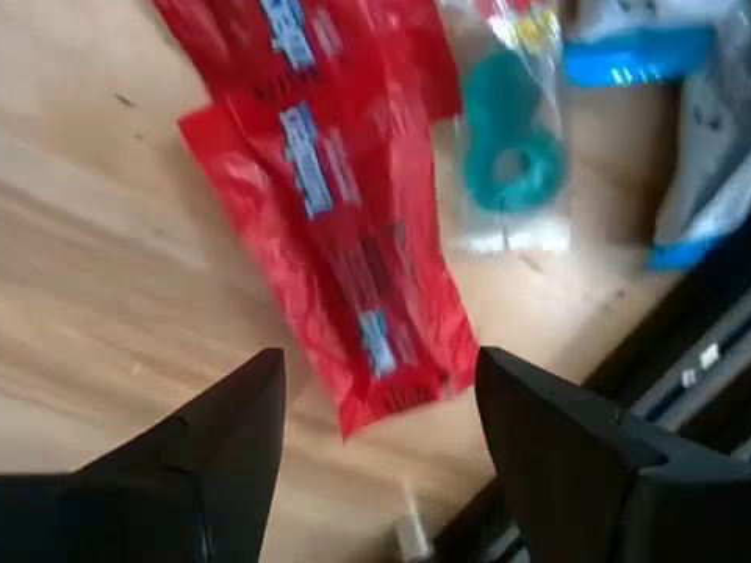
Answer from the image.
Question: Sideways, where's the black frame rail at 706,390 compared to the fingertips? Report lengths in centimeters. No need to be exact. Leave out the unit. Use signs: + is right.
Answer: +11

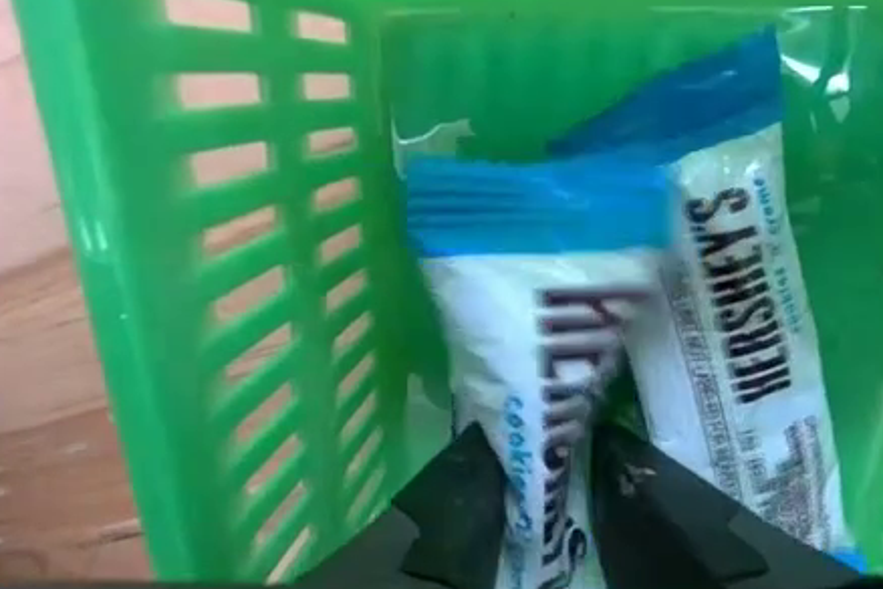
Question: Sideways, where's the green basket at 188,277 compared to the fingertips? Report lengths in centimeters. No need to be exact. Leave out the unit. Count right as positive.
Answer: -4

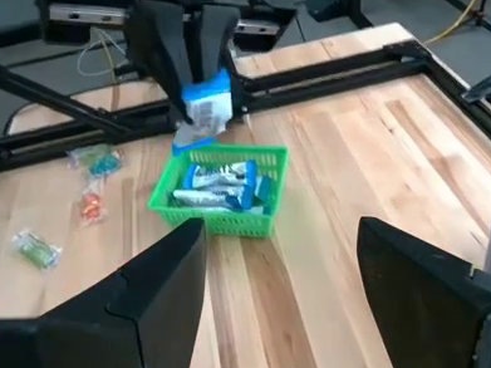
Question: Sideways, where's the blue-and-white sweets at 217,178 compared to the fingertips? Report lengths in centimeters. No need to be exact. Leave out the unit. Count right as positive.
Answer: -5

